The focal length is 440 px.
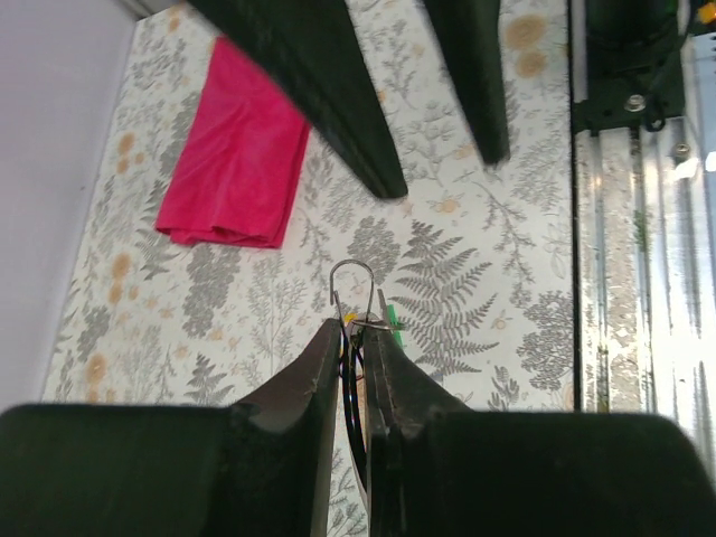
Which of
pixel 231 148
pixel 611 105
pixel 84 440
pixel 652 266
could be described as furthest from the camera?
pixel 231 148

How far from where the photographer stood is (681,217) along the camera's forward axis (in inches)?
13.18

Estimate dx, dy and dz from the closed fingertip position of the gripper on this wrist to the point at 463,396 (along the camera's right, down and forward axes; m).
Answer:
(0.092, 0.086, 0.224)

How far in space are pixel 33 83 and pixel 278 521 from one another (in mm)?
849

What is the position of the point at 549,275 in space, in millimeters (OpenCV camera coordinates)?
(160, 1, 367)

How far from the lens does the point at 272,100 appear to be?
535 millimetres

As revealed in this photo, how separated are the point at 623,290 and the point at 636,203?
0.074m

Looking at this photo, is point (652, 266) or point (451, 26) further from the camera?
point (652, 266)

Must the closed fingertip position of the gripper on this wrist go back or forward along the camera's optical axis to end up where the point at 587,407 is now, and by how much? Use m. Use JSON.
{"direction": "forward", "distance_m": 0.182}

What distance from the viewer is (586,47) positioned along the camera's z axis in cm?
39.6

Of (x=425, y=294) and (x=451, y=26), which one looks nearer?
(x=451, y=26)

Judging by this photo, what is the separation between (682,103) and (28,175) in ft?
2.700

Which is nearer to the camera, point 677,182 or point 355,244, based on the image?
point 677,182

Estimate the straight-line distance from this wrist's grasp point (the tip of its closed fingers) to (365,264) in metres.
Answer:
0.300

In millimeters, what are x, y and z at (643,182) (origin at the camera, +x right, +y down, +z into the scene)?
(232, -75, 353)

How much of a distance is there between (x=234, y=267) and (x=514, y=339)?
0.330 metres

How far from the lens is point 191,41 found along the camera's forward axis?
68.9cm

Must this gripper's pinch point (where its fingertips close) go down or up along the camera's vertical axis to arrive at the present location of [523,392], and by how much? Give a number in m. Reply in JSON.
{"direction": "down", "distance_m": 0.077}

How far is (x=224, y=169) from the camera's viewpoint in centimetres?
54.6

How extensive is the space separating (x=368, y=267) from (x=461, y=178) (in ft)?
0.417

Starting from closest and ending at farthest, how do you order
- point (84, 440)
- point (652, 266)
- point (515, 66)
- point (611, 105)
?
1. point (84, 440)
2. point (652, 266)
3. point (611, 105)
4. point (515, 66)

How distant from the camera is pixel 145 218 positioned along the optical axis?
24.63 inches

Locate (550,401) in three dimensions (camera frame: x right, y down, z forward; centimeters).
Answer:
(15.1, 10.0, 34.3)

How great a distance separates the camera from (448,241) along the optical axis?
415mm

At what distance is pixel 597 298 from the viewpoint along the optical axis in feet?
1.138

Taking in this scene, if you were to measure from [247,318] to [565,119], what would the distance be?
0.384m

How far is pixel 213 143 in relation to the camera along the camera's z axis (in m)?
0.569
